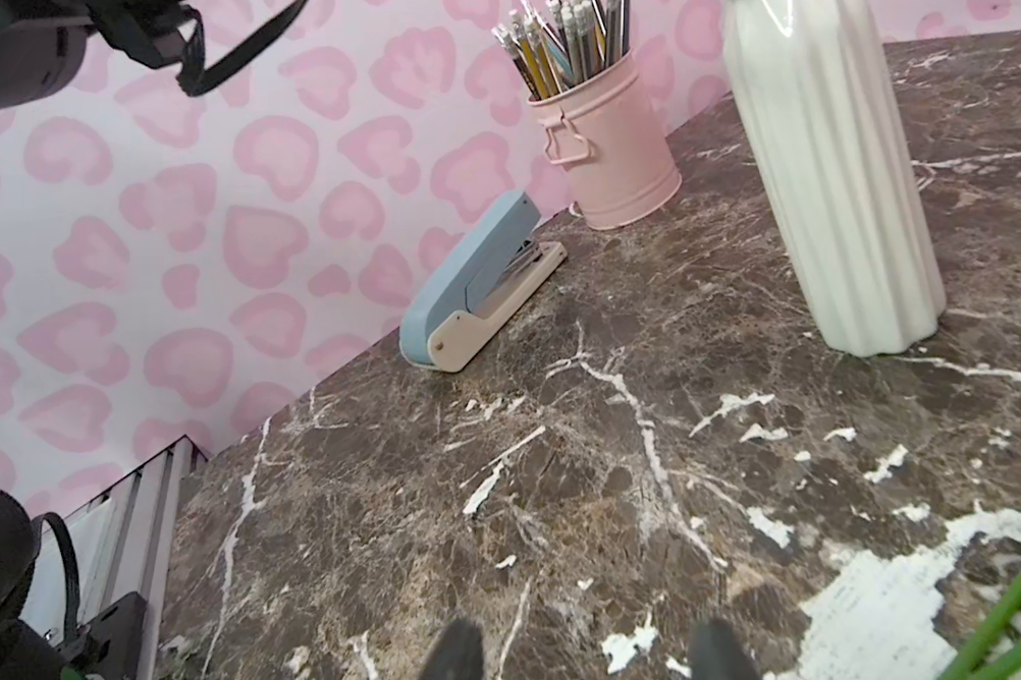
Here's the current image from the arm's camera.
- If this photo were rotated a full 360 degrees, would the blue stapler end up to the right or left of the white ribbed vase?
= left
- From the camera's view, the space between the white ribbed vase and the blue stapler lies on which side of the blue stapler, right or left?
= right
- If you ran a tape measure from the lens to each object, which of the white ribbed vase or the blue stapler would give the larger reading?
= the blue stapler
